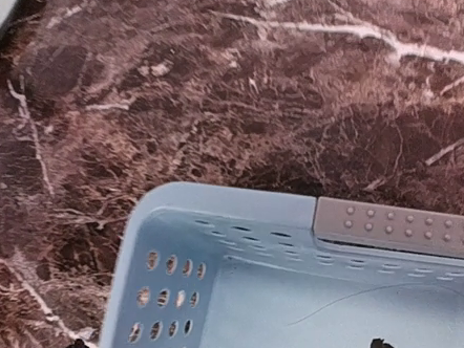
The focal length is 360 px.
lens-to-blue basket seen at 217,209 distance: 12 centimeters.
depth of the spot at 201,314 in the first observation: 18 centimeters.
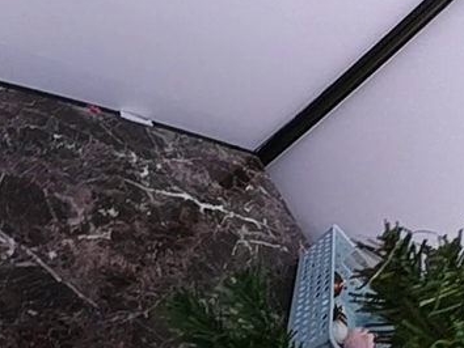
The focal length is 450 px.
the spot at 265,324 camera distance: 27 centimeters.
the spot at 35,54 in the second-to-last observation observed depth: 32 centimeters.
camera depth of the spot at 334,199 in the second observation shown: 90 centimeters.
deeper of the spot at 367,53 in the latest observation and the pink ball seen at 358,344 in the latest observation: The spot at 367,53 in the latest observation.
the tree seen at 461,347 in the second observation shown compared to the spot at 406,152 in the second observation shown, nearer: The tree seen at 461,347 in the second observation shown.
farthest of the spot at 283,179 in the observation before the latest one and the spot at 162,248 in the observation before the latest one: The spot at 283,179 in the observation before the latest one.
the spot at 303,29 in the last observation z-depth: 71 centimeters.
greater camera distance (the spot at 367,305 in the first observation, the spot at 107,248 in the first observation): The spot at 107,248 in the first observation.
